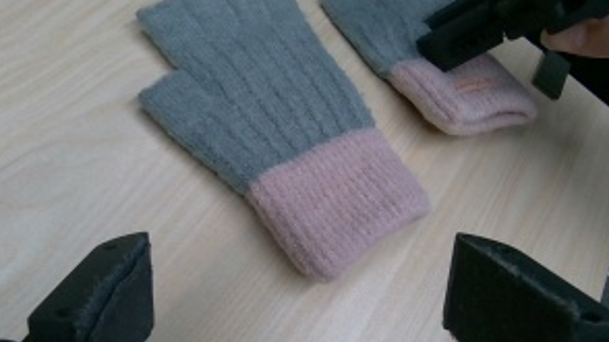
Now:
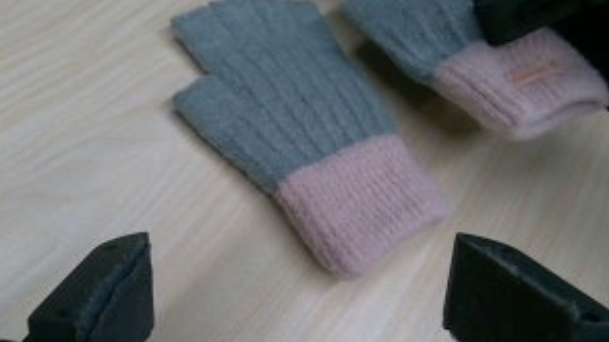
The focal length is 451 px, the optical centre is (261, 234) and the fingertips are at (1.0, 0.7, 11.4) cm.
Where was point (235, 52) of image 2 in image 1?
[205, 46]
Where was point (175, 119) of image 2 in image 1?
[141, 118]
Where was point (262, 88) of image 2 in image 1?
[233, 82]
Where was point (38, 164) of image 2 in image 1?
out of view
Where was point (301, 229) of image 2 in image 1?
[274, 230]
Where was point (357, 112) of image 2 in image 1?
[334, 106]
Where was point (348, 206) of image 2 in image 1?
[323, 205]
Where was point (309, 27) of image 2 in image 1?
[284, 17]
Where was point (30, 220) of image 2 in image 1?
out of view
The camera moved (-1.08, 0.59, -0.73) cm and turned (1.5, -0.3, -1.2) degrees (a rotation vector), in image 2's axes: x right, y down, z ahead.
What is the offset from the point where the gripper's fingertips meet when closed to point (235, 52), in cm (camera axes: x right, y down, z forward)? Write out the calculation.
Same point in image 1: (205, 46)
Lens distortion: small
Without the rotation = (205, 46) rotated by (-1.5, 0.3, 1.2) degrees = (212, 59)
Disparity in x = 212 - 235 = -23 px
Pixels from centre = 212 - 261 = -49 px
Depth = (focal length * move right - pixels from centre * move ahead) / disparity = (451 * (-1.08) - (-49) * (-0.73)) / (-23) = (-487.08 - 35.77) / (-23) = -522.85 / (-23) = 22.7 cm
Right of the camera = (x - centre x) * depth / focal length = (235 - 261) * 22.7 / 451 = -1.3 cm
Down from the camera = (y - centre y) * depth / focal length = (52 - 234) * 22.7 / 451 = -9.2 cm
From the fingertips = (right, down, depth) - fingertips = (-1.3, -9.2, 22.7) - (1.0, 0.7, 11.4) = (-2.3, -9.9, 11.3) cm
Between the fingers? no
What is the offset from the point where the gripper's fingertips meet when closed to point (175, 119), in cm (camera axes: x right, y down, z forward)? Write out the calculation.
Same point in image 1: (141, 118)
Lens distortion: small
Without the rotation = (141, 118) rotated by (-1.5, 0.3, 1.2) degrees = (147, 128)
Disparity in x = 147 - 175 = -28 px
Pixels from centre = 147 - 261 = -114 px
Depth = (focal length * move right - pixels from centre * move ahead) / disparity = (451 * (-1.08) - (-114) * (-0.73)) / (-28) = (-487.08 - 83.22) / (-28) = -570.3 / (-28) = 20.4 cm
Right of the camera = (x - centre x) * depth / focal length = (175 - 261) * 20.4 / 451 = -3.9 cm
Down from the camera = (y - centre y) * depth / focal length = (119 - 234) * 20.4 / 451 = -5.2 cm
From the fingertips = (right, down, depth) - fingertips = (-3.9, -5.2, 20.4) - (1.0, 0.7, 11.4) = (-4.9, -5.9, 9.0) cm
Between the fingers? no
